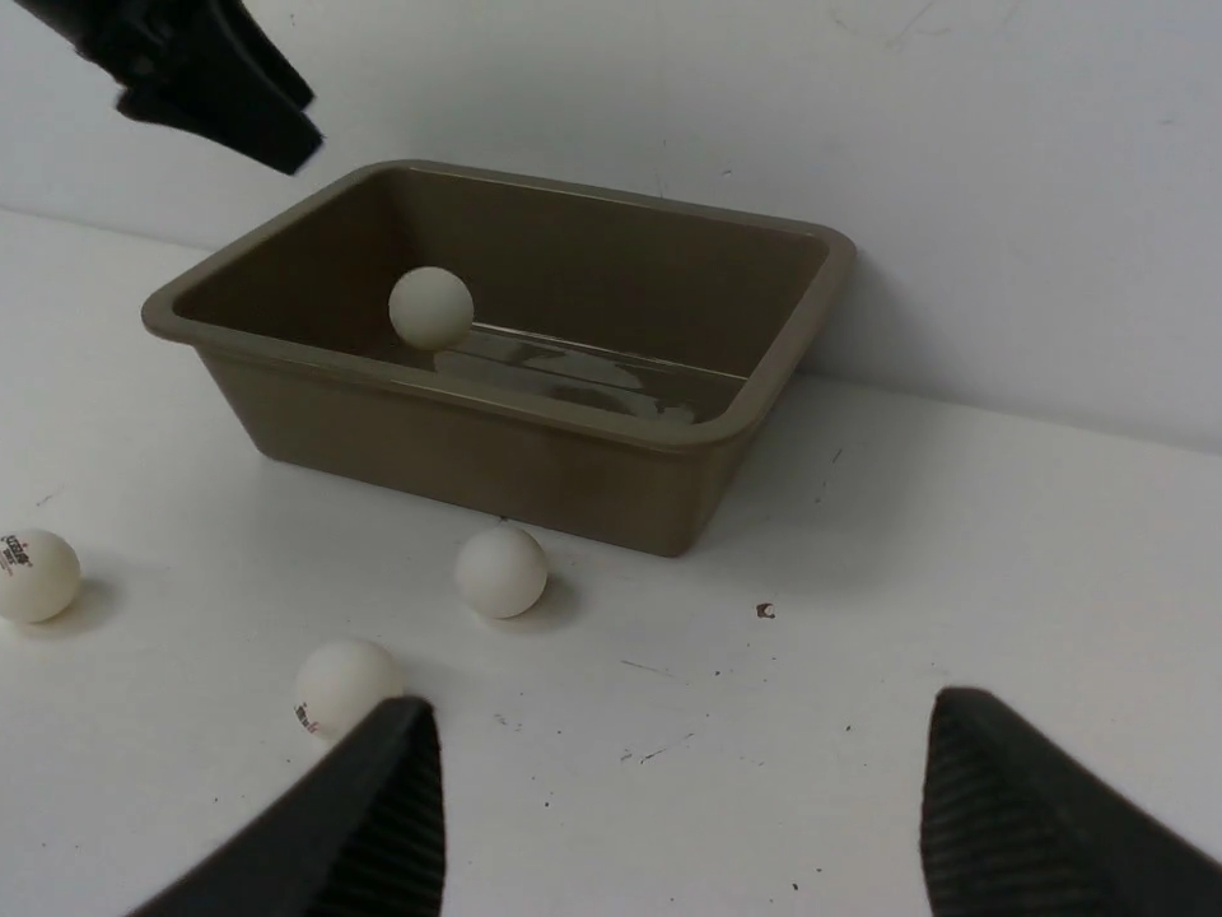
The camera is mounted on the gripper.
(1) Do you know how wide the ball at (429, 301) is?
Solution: roughly 4.5 cm
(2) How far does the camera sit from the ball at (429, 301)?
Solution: roughly 63.1 cm
